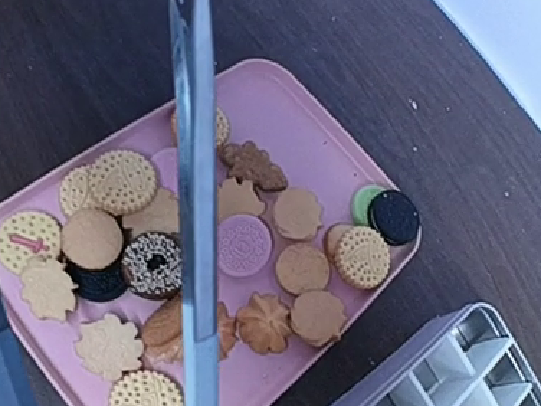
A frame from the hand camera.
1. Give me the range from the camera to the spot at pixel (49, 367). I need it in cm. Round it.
The spot at pixel (49, 367) sits about 28 cm away.
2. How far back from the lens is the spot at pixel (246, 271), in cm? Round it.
The camera is 34 cm from the spot at pixel (246, 271).
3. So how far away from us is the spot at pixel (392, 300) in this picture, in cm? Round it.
About 39 cm.
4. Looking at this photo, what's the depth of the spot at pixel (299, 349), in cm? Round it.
Approximately 34 cm.
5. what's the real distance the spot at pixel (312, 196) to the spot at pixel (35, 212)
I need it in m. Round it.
Close to 0.21 m.
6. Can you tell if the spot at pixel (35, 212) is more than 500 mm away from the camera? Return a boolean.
false
